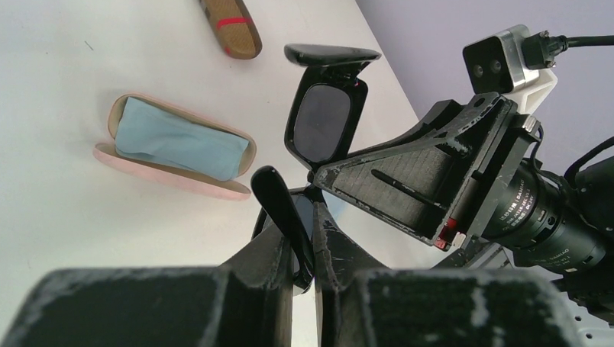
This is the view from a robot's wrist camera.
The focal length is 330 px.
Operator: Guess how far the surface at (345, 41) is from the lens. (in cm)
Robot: Roughly 71 centimeters
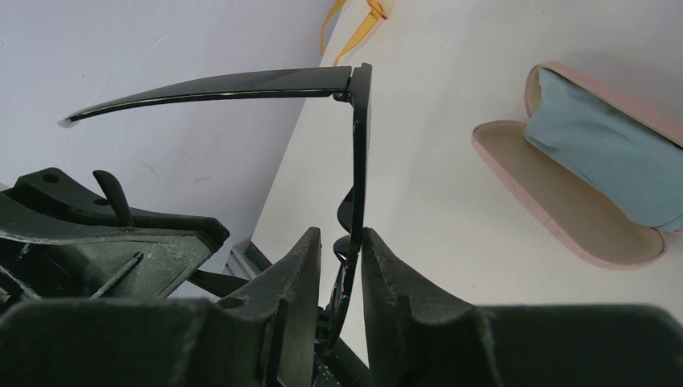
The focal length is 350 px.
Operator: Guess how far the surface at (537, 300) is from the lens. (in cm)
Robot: Roughly 27 centimeters
